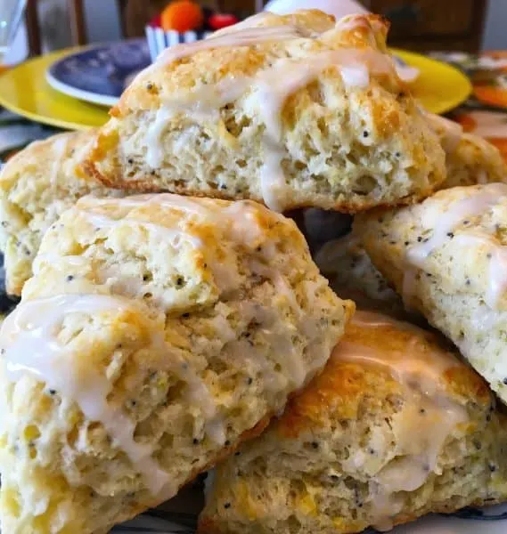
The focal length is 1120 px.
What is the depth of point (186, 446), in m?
0.53
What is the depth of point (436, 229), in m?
0.58
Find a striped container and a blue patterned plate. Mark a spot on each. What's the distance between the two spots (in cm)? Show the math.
Striped container: pixel (169, 38), depth ≈ 95.4 cm
Blue patterned plate: pixel (99, 70), depth ≈ 93.0 cm
Difference in the image plane ≈ 6.5 cm
Depth difference = 95.4 - 93.0 = 2.4 cm
Total distance = √(difference in the image plane² + depth difference²) = √(6.5² + 2.4²) = 6.9 cm
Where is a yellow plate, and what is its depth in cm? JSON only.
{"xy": [436, 83], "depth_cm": 92.5}
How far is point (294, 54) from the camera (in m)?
0.61
